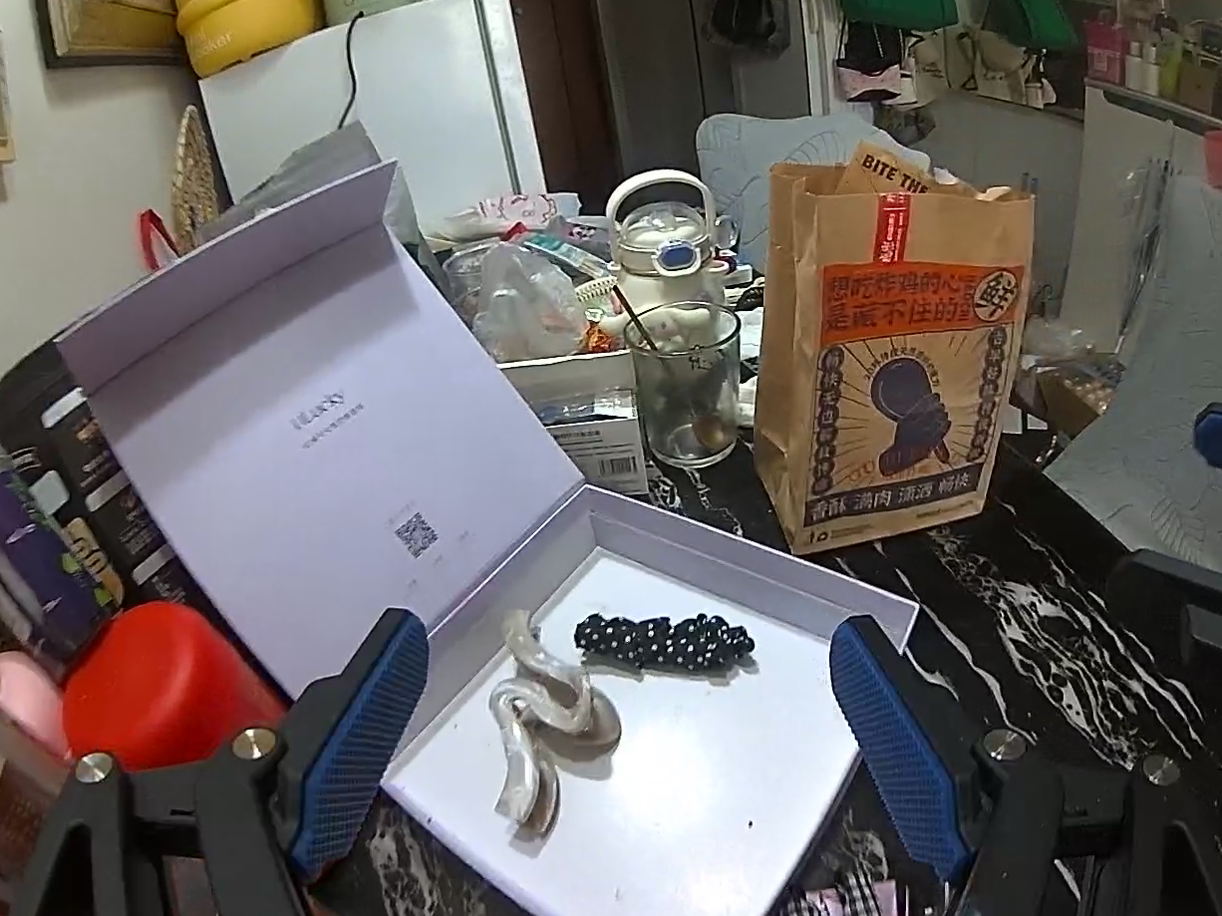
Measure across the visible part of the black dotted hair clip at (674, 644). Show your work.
Real size ≈ 10.0 cm
Opposite edges: (575, 644), (754, 644)
Size in pixels = 754 - 575 = 179 px
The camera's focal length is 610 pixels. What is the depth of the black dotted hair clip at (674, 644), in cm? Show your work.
Distance from the camera = focal length · real size / size in pixels = 610 · 10.0 / 179 = 34.1 cm
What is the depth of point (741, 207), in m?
0.827
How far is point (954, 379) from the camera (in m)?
0.325
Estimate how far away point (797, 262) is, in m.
0.294
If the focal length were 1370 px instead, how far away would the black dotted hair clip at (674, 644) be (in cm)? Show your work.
Distance from the camera = focal length · real size / size in pixels = 1370 · 10.0 / 179 = 76.5 cm
